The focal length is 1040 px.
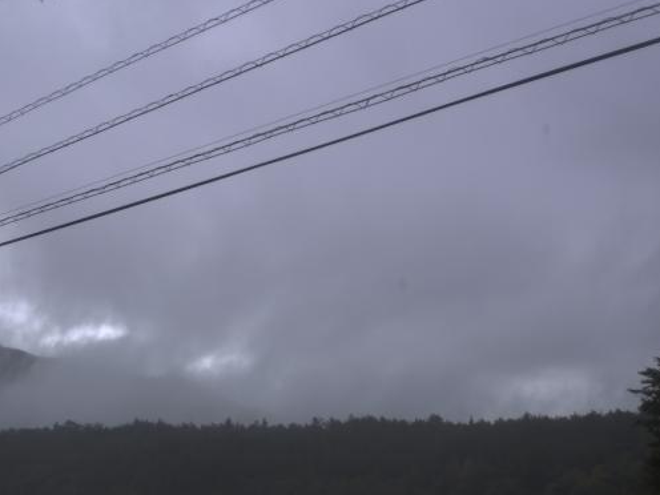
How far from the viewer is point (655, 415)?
26751 millimetres

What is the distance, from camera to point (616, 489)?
77.0 metres

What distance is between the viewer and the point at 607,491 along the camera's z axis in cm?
7508

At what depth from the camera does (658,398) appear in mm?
26106

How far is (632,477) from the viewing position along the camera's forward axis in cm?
7300
